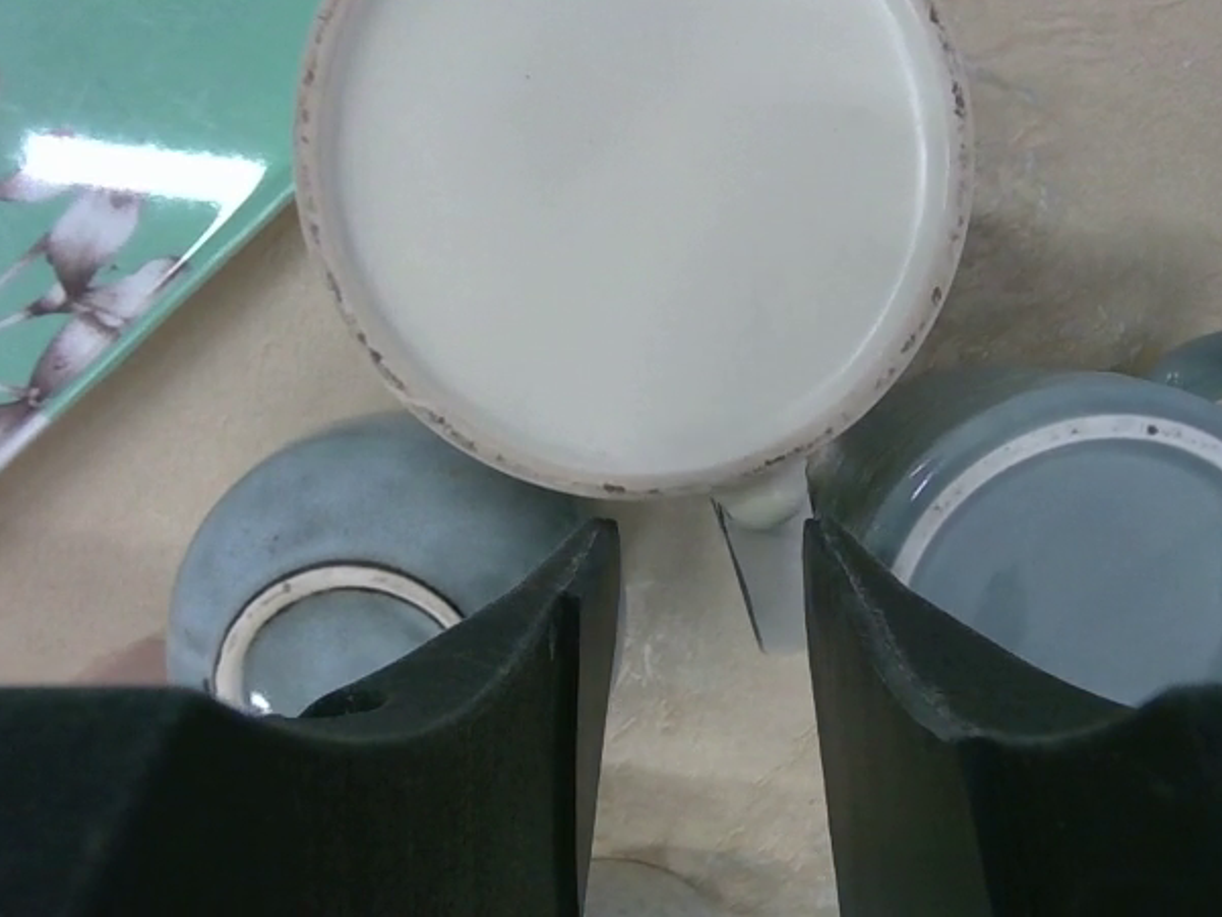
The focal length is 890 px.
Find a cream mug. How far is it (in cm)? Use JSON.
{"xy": [635, 139], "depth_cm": 12.9}
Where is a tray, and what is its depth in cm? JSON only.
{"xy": [72, 72], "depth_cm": 21.8}
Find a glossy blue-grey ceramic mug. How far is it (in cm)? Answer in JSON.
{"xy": [1072, 501], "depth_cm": 17.0}
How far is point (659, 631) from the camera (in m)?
0.259
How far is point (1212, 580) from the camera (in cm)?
17.4
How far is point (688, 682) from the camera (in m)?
0.263
